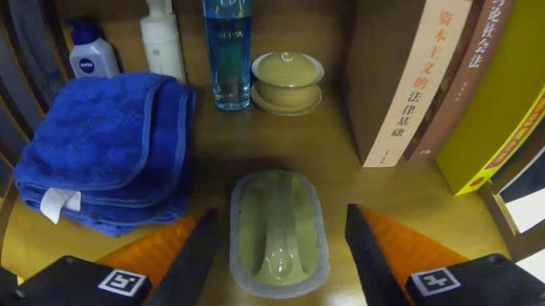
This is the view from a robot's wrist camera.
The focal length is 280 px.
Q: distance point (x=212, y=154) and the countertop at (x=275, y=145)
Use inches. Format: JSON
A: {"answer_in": 2.7}
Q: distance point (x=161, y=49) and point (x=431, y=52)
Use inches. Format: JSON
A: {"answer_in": 11.1}
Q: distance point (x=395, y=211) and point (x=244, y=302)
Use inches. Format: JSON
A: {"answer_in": 6.6}
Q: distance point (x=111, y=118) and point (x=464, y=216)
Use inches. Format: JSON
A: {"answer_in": 14.2}
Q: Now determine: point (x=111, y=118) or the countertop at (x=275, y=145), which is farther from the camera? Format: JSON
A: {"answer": "countertop at (x=275, y=145)"}
